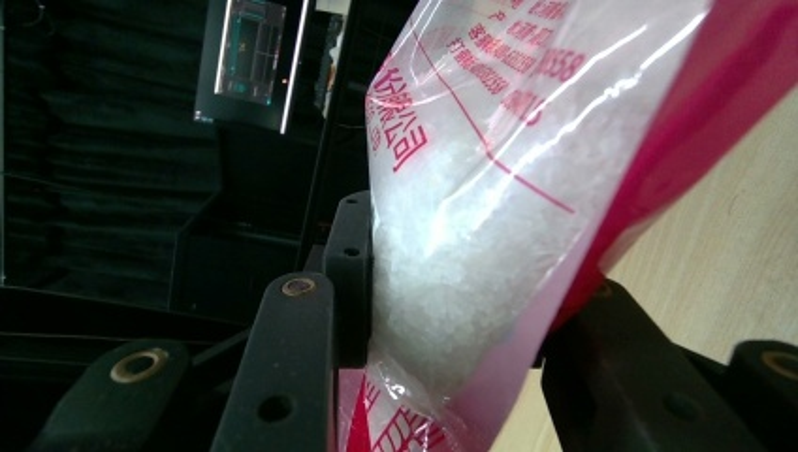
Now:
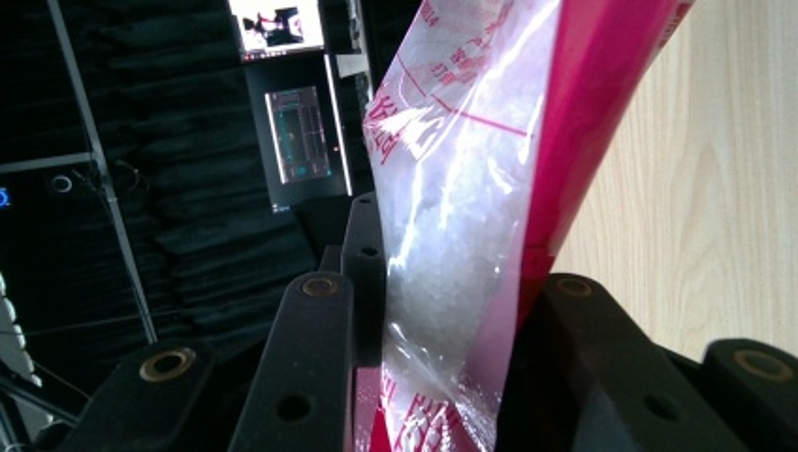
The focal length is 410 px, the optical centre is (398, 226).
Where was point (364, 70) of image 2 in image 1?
[342, 13]
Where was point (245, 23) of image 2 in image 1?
out of view
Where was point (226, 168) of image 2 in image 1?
[157, 52]
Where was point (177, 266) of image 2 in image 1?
[60, 135]
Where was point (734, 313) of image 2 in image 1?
hidden
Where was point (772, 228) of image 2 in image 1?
[643, 284]
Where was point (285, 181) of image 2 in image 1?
[218, 92]
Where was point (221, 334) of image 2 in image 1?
[87, 225]
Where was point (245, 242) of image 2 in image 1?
[151, 138]
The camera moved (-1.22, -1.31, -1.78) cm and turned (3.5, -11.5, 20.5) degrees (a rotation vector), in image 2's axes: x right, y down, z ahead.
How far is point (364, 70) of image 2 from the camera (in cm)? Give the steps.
Same point in image 1: (342, 13)
Lens distortion: small
Without the rotation = (342, 13) rotated by (-3.5, 11.5, -20.5) degrees = (360, 65)
Parallax in y = 65 - 70 = -5 px, too small to triangulate
Depth ~ 141.7 cm
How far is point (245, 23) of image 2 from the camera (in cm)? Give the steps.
Same point in image 1: out of view, so can't triangulate
Depth ~ 167.7 cm
